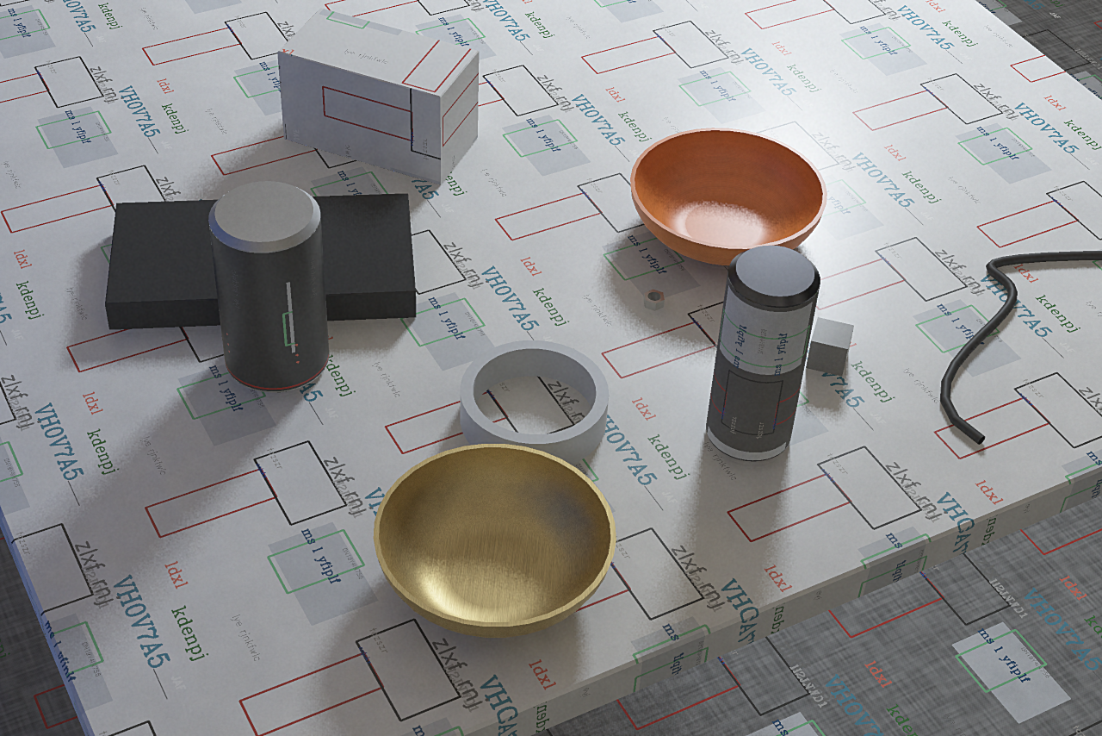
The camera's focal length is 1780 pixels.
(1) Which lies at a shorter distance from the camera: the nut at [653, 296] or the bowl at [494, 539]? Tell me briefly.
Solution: Looks like the bowl.
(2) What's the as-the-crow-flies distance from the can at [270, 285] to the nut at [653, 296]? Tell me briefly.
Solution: About 27.5 cm.
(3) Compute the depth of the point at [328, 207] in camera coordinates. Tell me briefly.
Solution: Roughly 121.8 cm from the viewpoint.
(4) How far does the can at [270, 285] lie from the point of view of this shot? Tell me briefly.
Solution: Somewhere near 105.3 cm.
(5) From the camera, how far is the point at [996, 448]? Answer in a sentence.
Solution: The point at [996, 448] sits about 110.8 cm away.
